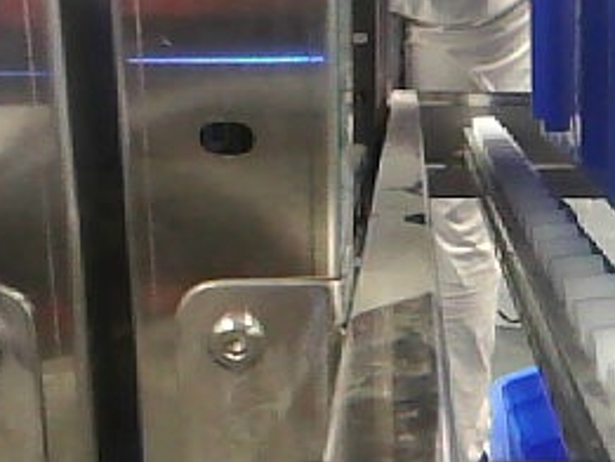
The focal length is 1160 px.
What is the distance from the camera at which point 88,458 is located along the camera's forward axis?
28.7 cm

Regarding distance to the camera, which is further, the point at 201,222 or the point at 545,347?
the point at 545,347

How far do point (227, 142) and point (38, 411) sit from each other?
0.259 feet

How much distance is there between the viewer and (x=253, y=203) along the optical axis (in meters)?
0.263

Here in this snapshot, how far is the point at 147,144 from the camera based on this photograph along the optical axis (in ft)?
0.831

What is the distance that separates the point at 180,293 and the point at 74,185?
33mm

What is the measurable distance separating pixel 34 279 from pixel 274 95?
6.7cm

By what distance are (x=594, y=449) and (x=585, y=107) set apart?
380 mm

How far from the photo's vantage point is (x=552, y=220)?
0.553 metres

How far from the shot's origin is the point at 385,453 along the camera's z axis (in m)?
0.215

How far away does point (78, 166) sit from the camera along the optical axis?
0.260 metres

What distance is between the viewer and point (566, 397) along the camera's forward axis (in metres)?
0.340

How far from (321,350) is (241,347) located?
20 millimetres

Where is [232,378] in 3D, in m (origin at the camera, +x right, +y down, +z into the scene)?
(-0.018, 0.035, 0.279)

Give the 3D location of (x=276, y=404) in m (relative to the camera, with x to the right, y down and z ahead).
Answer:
(-0.007, 0.041, 0.282)

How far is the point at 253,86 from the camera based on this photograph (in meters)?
0.254

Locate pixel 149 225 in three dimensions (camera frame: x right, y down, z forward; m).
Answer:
(-0.034, -0.001, 0.257)

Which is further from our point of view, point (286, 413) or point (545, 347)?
point (545, 347)

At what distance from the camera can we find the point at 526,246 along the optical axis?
20.70 inches

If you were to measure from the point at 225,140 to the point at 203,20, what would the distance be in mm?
27
